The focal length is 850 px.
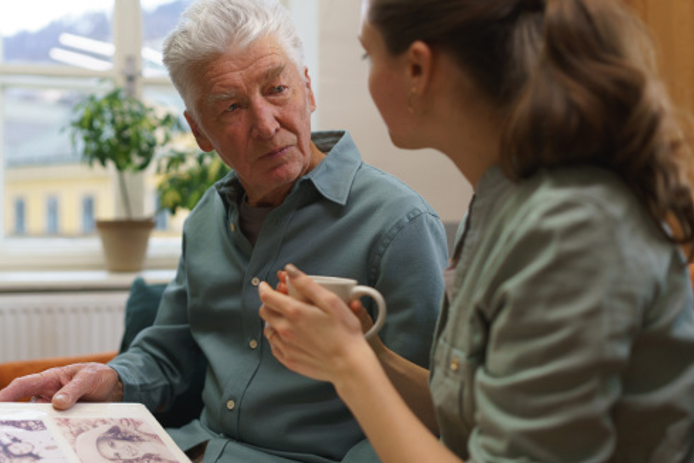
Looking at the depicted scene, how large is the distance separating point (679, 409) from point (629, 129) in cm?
26

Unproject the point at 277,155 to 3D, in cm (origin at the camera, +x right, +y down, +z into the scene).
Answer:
(-11, -12, 140)

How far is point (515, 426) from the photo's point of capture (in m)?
0.73

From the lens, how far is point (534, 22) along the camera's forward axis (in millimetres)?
831

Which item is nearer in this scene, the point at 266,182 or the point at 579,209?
the point at 579,209

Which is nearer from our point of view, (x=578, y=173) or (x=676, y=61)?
(x=578, y=173)

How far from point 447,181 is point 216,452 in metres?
1.67

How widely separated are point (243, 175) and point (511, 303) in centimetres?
80

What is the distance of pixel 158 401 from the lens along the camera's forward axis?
150cm

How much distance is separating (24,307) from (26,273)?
0.26m

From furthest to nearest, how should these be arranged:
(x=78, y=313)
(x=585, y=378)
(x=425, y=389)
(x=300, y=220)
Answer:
1. (x=78, y=313)
2. (x=300, y=220)
3. (x=425, y=389)
4. (x=585, y=378)

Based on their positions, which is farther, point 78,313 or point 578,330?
point 78,313

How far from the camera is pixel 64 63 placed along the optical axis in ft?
9.91

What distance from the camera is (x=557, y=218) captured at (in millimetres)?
739

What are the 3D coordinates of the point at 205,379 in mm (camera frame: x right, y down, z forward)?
(-270, 282, 1614)

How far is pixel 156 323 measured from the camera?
5.24 feet

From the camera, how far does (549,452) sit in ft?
2.37

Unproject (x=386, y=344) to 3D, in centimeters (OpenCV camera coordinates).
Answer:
(6, 16, 125)

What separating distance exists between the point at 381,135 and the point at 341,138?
4.15 feet

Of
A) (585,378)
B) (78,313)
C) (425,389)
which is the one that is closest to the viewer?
(585,378)

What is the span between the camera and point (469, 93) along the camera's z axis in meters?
0.86

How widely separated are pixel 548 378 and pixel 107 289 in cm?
224

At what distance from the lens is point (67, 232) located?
10.2 feet
